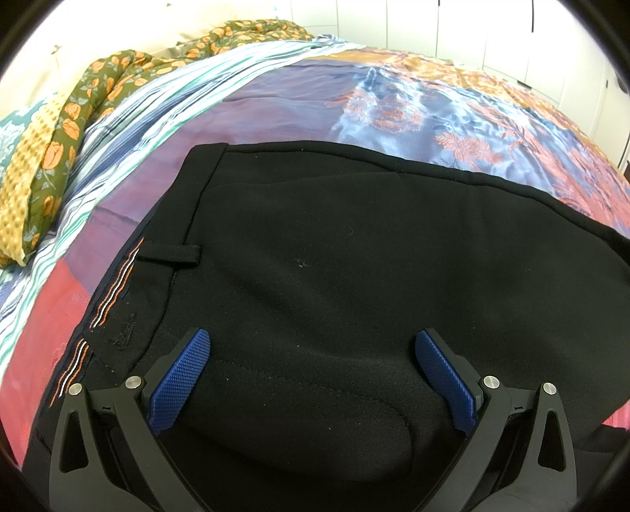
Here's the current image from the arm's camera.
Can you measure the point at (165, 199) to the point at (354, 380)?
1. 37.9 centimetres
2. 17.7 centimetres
2. 17.7 centimetres
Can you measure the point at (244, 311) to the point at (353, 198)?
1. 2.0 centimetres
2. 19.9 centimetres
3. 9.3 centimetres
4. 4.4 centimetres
3. 9.3 centimetres
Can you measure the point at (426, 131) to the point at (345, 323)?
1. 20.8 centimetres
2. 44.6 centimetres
1. 20.8 centimetres
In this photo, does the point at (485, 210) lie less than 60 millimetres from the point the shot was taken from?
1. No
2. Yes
1. No
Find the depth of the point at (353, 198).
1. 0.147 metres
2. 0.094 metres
1. 0.147 metres
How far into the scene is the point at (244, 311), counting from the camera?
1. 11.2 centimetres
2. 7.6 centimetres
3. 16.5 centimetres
1. 11.2 centimetres
